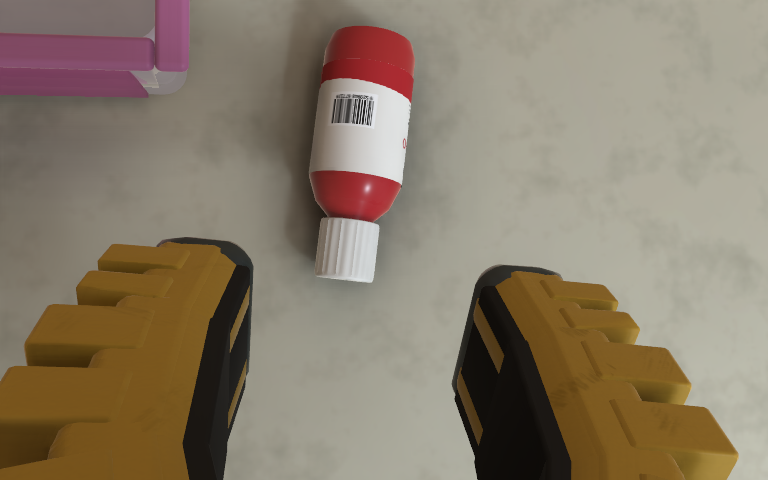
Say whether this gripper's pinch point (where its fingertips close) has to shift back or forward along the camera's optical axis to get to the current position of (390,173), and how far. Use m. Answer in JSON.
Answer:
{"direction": "forward", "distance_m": 0.088}

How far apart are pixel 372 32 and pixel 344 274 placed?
3.16 inches

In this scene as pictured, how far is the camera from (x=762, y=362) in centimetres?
24.8

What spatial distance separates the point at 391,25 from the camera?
9.36 inches

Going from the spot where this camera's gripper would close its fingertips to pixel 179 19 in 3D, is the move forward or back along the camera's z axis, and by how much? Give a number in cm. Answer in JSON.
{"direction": "forward", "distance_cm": 4.9}

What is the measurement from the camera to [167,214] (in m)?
0.222

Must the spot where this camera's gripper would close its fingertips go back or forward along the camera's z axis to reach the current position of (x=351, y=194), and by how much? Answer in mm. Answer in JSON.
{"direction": "forward", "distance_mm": 85}

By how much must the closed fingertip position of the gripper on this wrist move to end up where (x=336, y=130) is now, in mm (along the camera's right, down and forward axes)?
(-11, -57, 86)

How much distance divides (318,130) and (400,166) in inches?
1.18

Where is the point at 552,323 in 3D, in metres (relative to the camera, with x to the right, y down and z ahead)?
(0.028, 0.014, 0.103)

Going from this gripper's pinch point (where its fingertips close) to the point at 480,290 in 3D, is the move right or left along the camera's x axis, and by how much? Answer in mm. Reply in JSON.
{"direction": "right", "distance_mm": 23}

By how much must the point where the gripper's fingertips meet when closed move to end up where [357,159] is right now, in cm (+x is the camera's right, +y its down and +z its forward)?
(-0.4, -4.7, 8.3)

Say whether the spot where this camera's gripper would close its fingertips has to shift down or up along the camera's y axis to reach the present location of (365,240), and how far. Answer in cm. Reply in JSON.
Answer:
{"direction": "up", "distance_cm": 2.1}

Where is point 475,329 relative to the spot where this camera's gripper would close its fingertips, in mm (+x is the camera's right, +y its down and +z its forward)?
(22, -4, 2)

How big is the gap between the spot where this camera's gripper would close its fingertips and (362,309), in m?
0.112

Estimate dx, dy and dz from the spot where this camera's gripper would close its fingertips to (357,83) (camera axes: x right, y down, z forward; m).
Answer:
(-0.004, -0.072, 0.085)

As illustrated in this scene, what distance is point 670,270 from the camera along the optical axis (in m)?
0.245

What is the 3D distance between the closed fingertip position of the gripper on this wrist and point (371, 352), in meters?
0.113

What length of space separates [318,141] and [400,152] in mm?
28

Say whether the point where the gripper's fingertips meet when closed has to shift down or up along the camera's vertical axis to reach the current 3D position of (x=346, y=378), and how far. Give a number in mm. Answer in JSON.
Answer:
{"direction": "down", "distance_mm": 29}
